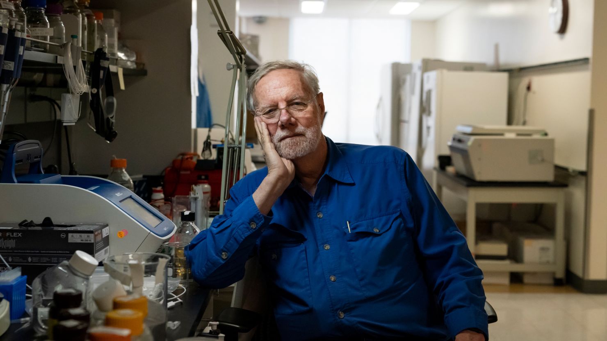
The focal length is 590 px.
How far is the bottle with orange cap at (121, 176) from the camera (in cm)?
225.0
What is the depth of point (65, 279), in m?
1.153
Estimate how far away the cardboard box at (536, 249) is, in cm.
413.3
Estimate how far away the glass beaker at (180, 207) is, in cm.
227.0
